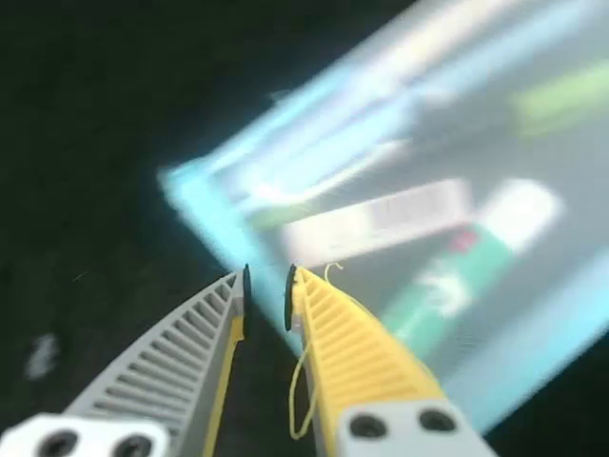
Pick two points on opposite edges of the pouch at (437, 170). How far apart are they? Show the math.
Actual size: about 13.9 cm
Edges: (353, 48), (569, 362)
Apparent size = sqrt((569 - 353)^2 + (362 - 48)^2) = 381 px
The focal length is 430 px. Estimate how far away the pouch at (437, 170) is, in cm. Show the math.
Distance from the camera = focal length * actual size / apparent size = 430 * 13.9 / 381 = 15.7 cm
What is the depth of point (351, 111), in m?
0.155
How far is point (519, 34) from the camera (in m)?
0.160
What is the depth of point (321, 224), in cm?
15.4
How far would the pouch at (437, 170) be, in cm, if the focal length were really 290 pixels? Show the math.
Distance from the camera = focal length * actual size / apparent size = 290 * 13.9 / 381 = 10.6 cm
